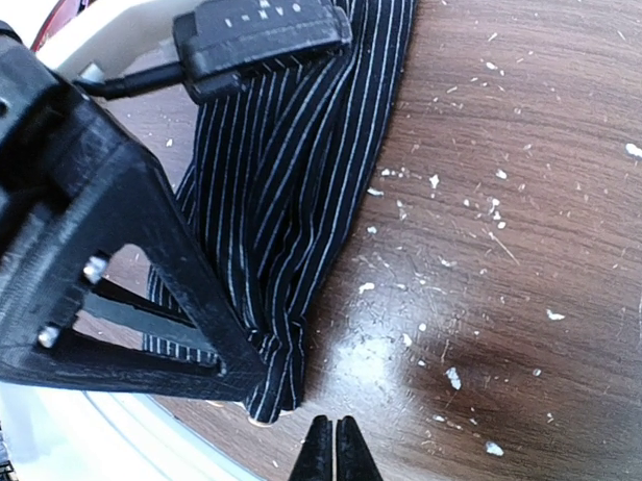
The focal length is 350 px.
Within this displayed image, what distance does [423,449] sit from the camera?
0.116 meters

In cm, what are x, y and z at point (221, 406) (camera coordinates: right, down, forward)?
(-5.1, 8.4, 16.2)

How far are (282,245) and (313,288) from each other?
2.1cm

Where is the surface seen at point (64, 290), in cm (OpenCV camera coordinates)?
(-5.5, 1.1, 6.2)

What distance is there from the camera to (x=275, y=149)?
0.139 meters

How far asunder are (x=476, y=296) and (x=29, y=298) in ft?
0.415

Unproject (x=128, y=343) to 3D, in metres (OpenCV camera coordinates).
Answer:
(-0.126, 0.067, 0.203)

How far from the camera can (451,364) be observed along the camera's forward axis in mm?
114

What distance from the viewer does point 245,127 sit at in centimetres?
14.9

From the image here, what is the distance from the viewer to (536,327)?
0.101 metres

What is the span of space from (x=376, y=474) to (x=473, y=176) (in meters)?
0.097

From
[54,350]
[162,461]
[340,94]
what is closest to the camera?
[54,350]

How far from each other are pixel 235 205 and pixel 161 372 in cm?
8.2

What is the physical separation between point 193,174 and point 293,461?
14.5cm

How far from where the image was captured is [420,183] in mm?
123

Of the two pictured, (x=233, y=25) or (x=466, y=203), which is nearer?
(x=233, y=25)

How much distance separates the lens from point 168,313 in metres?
0.127

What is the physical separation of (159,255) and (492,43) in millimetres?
134

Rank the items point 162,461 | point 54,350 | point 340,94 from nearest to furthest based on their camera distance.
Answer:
point 54,350, point 340,94, point 162,461

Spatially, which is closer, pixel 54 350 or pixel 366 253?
pixel 54 350

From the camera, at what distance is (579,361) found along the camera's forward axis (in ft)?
0.303

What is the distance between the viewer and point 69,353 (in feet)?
0.227

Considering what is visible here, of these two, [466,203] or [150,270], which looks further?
[150,270]
